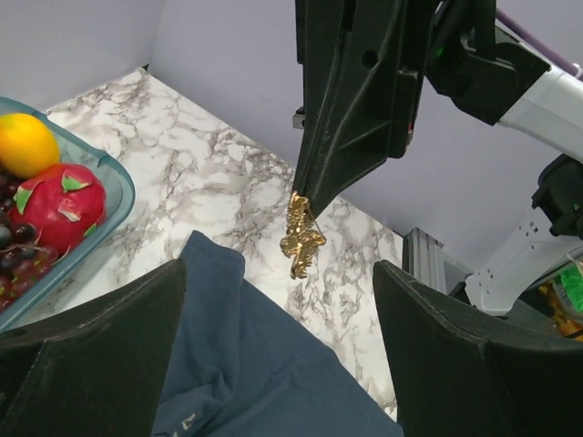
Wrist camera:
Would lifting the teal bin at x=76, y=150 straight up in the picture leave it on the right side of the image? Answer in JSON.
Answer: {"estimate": "no"}
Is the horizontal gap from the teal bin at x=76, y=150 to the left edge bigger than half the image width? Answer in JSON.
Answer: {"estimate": "no"}
